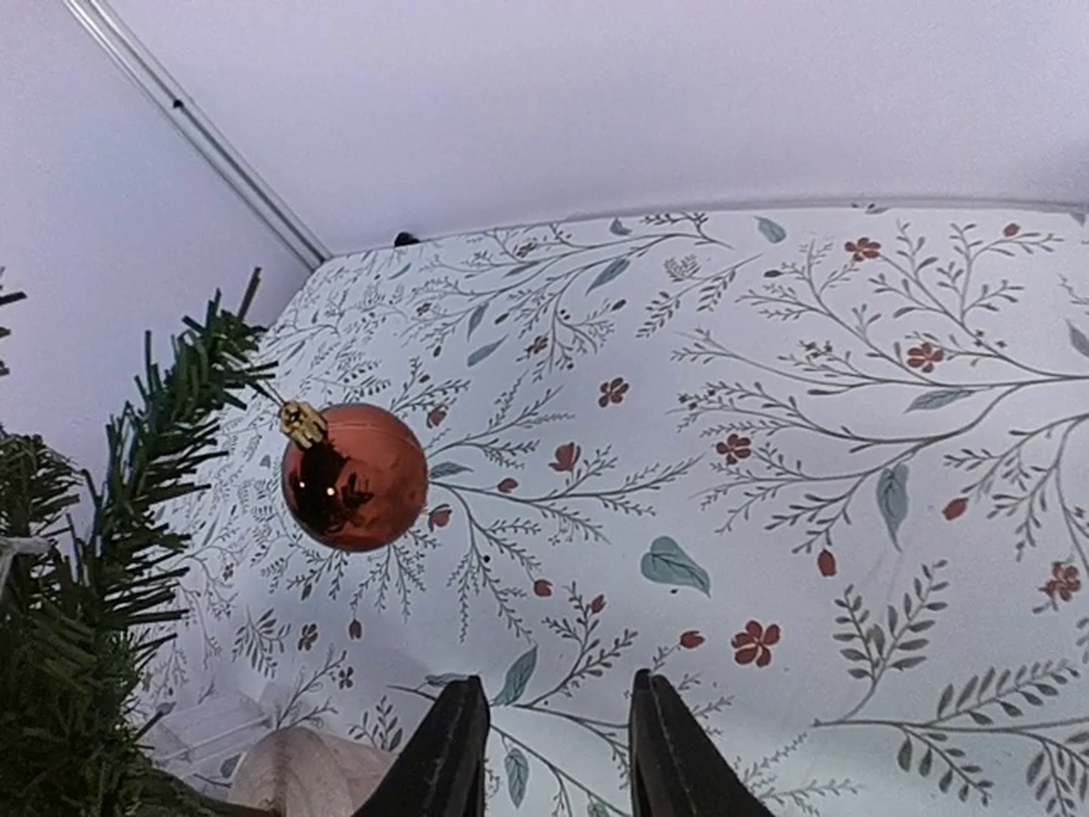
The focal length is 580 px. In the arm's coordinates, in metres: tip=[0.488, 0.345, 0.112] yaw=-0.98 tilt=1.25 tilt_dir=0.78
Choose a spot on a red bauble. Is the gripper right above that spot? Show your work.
Red bauble: at (353, 485)
Spot straight below the gripper: (710, 758)
Offset right in the picture ~ -0.057 m
Offset up in the picture ~ 0.062 m
Picture right, in the arm's axes = (cos(yaw), sin(yaw)) = (cos(-0.98), sin(-0.98)) = (0.557, -0.830)
Picture up, in the arm's axes = (-sin(yaw), cos(yaw)) = (0.830, 0.557)
Move = offset right * picture right + offset up * picture up = -0.057 * (0.557, -0.830) + 0.062 * (0.830, 0.557) = (0.020, 0.082) m
Target = tip + move = (0.488, 0.345) + (0.020, 0.082) = (0.508, 0.427) m
Distance to move = sqrt(0.020**2 + 0.082**2) = 0.084 m
Lined up (within 0.02 m)? 0.084 >= 0.02, so no
